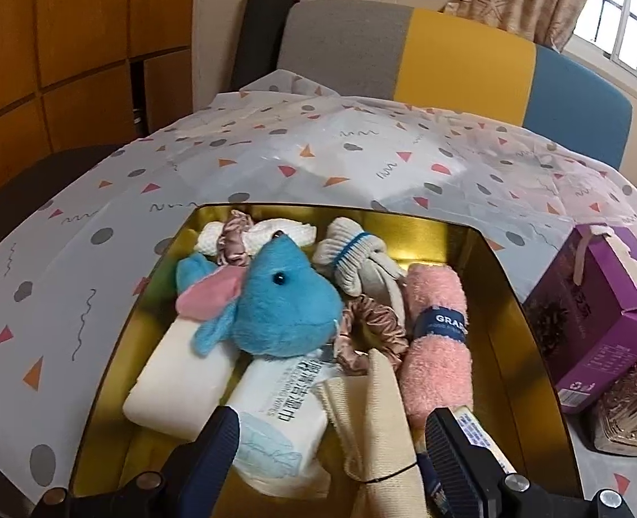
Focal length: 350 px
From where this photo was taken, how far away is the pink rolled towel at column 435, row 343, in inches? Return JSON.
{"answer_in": 8.1}
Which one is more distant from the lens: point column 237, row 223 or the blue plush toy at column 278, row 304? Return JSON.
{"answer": "point column 237, row 223"}
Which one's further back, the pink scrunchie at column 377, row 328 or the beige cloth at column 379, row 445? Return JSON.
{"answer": "pink scrunchie"}
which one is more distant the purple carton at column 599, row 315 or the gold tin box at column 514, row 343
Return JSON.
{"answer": "gold tin box"}
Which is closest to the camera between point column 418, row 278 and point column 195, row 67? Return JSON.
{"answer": "point column 418, row 278"}
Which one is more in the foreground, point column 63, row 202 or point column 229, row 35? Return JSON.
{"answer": "point column 63, row 202"}
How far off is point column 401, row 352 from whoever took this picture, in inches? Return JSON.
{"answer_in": 8.6}
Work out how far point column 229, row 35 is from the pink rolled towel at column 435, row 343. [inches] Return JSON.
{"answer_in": 57.5}
